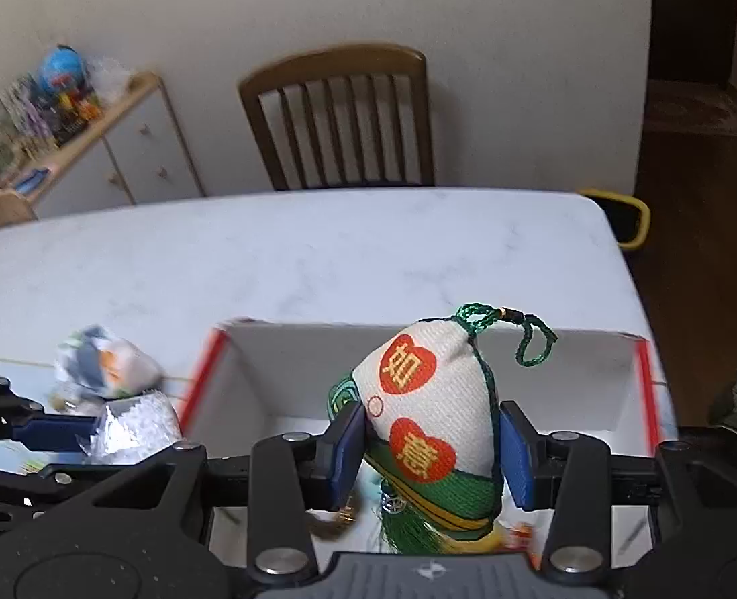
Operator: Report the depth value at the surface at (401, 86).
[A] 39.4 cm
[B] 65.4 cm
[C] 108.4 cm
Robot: [C] 108.4 cm
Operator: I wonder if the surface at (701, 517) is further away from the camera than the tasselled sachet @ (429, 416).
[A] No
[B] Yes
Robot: [A] No
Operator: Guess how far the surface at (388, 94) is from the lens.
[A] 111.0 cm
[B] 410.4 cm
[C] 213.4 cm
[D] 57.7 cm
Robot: [A] 111.0 cm
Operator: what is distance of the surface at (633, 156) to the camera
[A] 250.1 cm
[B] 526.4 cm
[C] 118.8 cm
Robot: [C] 118.8 cm
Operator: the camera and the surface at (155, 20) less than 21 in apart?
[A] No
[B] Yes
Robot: [A] No
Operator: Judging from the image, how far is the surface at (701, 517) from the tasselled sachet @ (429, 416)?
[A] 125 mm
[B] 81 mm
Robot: [B] 81 mm
